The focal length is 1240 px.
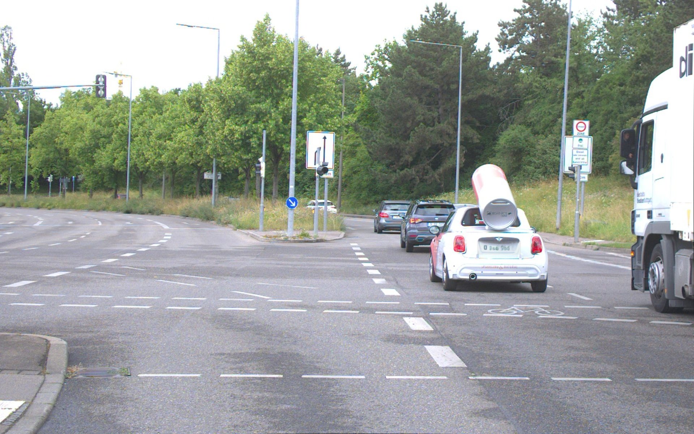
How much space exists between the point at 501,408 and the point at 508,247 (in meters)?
10.9

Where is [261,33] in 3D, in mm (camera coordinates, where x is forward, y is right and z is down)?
(63477, -4261, -9104)

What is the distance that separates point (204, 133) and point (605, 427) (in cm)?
7076

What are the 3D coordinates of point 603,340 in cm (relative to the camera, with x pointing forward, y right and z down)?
(1335, 279, 137)

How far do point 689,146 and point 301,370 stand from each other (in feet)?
23.4

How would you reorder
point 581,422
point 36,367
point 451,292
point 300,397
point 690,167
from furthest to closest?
1. point 451,292
2. point 690,167
3. point 36,367
4. point 300,397
5. point 581,422

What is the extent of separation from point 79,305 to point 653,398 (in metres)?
9.32

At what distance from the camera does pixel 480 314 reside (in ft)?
53.1

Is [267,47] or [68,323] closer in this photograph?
[68,323]

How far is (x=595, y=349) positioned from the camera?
41.2ft

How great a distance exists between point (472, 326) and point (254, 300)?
14.5 feet

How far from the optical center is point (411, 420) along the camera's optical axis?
843 cm

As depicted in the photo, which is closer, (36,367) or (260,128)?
(36,367)

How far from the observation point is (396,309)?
664 inches

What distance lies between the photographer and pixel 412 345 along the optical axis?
12.7 metres

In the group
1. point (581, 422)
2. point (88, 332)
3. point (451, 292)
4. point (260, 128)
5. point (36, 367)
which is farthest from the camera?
point (260, 128)

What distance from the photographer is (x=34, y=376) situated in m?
10.1

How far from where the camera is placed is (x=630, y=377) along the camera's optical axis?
10.6 metres

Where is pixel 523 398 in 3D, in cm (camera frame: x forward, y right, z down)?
(935, 135, 139)

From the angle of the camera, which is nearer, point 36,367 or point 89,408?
point 89,408

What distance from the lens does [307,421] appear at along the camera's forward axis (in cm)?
843

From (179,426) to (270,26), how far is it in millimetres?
55784

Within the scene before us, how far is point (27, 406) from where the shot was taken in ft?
28.3
